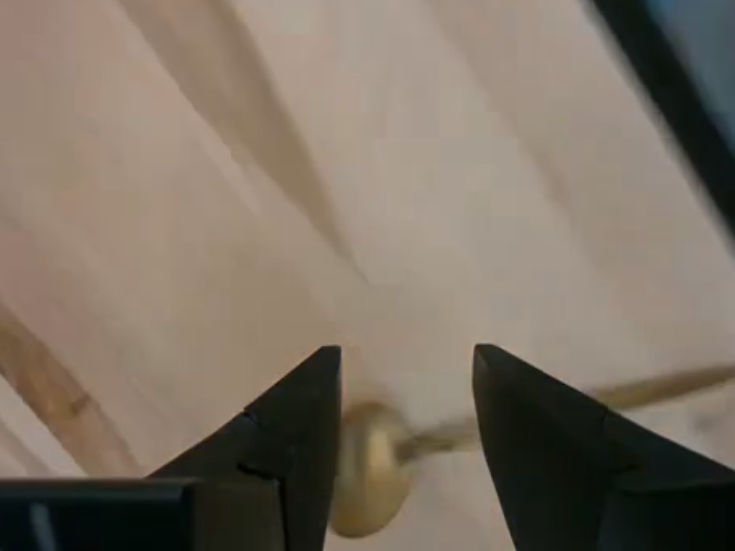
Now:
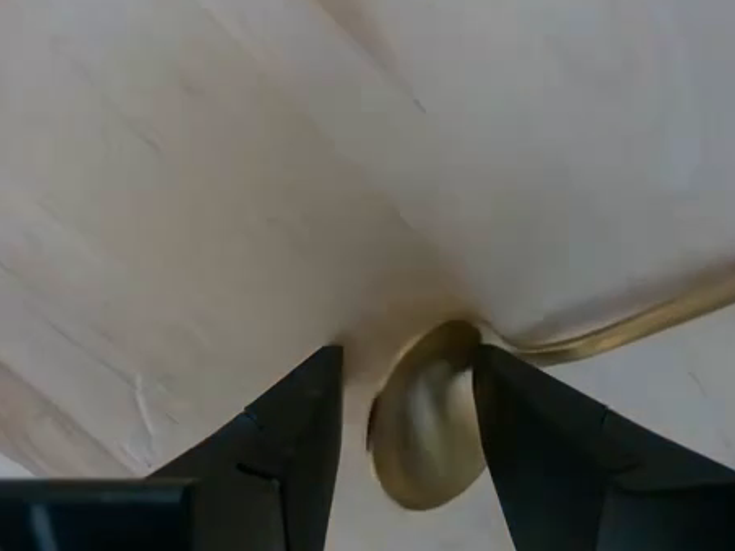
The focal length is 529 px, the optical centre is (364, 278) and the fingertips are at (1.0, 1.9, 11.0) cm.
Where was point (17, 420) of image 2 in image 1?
[94, 444]
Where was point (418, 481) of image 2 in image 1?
[345, 518]
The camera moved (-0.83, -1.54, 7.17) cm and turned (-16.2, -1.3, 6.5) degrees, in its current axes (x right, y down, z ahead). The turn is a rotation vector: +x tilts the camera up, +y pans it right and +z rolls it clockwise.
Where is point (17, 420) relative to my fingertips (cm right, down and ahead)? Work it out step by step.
Match in image 1: (94, 444)
Lens distortion: small
Corrected for the turn = (94, 444) rotated by (16.2, 1.3, -6.5) degrees = (134, 315)
Parallax in x = 134 - 17 = 117 px
Pixels from centre = 134 - 364 = -230 px
Depth = (focal length * move right - pixels from centre * move ahead) / parallax = (529 * (-0.83) - (-230) * 7.17) / 117 = (-439.07 - (-1649.1)) / 117 = 1210.03 / 117 = 10.3 cm
Right of the camera = (x - centre x) * depth / focal length = (17 - 364) * 10.3 / 529 = -6.8 cm
Down from the camera = (y - centre y) * depth / focal length = (420 - 278) * 10.3 / 529 = 2.8 cm
From the fingertips = (right, down, depth) - fingertips = (-6.8, 2.8, 10.3) - (1.0, 1.9, 11.0) = (-7.8, 0.9, -0.7) cm
Would the fingertips close on that exact spot? no
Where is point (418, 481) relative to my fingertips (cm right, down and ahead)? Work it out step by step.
Match in image 1: (345, 518)
Lens distortion: small
Corrected for the turn = (345, 518) rotated by (16.2, 1.3, -6.5) degrees = (375, 354)
Parallax in y = 354 - 481 = -127 px
Pixels from centre = 354 - 278 = 76 px
Depth = (focal length * move down - pixels from centre * move ahead) / parallax = (529 * (-1.54) - 76 * 7.17) / (-127) = (-814.66 - 544.92) / (-127) = -1359.58 / (-127) = 10.7 cm
Right of the camera = (x - centre x) * depth / focal length = (418 - 364) * 10.7 / 529 = 1.1 cm
Down from the camera = (y - centre y) * depth / focal length = (481 - 278) * 10.7 / 529 = 4.1 cm
From the fingertips = (right, down, depth) - fingertips = (1.1, 4.1, 10.7) - (1.0, 1.9, 11.0) = (0.1, 2.2, -0.3) cm
Would the fingertips close on that exact spot? no
